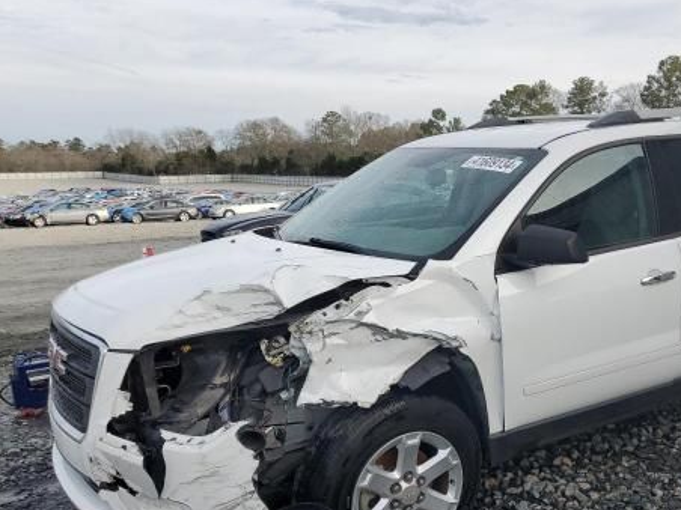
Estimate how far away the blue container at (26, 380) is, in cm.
533.6
